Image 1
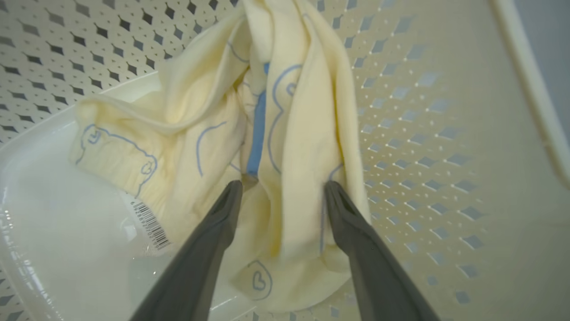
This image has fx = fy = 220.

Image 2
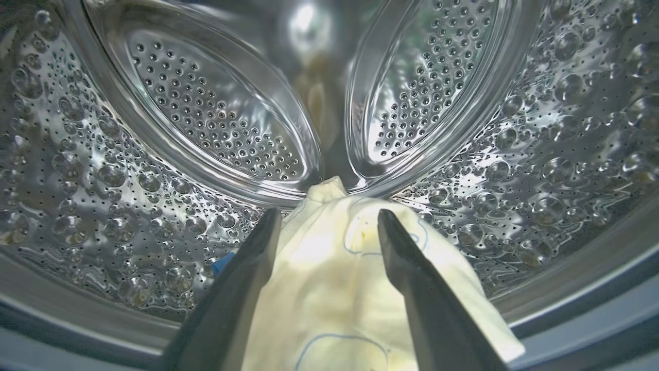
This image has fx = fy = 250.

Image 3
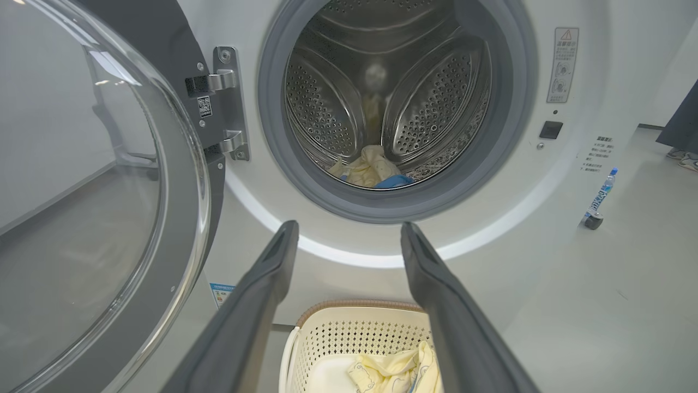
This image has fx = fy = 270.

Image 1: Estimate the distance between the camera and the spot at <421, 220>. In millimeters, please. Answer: The camera is 123 mm from the spot at <421, 220>.
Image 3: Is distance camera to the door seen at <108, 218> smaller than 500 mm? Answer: yes
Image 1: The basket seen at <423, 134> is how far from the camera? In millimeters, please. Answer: The depth is 107 mm.
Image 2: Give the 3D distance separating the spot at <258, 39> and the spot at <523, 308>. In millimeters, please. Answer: Approximately 309 mm.
